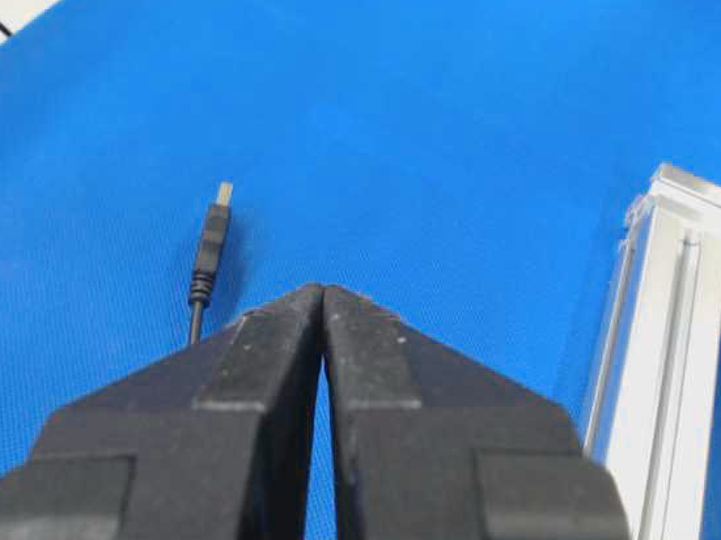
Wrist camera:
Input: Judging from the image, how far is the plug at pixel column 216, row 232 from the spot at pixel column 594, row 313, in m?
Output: approximately 0.136 m
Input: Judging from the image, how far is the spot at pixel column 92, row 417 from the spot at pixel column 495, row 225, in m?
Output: approximately 0.254 m
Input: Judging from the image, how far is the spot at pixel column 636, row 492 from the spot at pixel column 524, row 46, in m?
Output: approximately 0.236 m
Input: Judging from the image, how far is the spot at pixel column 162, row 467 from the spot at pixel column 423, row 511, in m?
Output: approximately 0.022 m
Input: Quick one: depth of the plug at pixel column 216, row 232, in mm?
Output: approximately 273 mm
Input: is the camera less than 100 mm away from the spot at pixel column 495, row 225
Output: no
